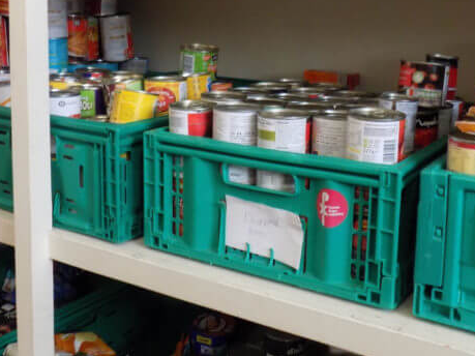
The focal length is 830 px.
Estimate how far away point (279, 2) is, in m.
1.699
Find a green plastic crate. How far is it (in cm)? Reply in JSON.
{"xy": [329, 240], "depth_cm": 109.0}
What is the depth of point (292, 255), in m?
1.128
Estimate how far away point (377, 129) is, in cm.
105.6
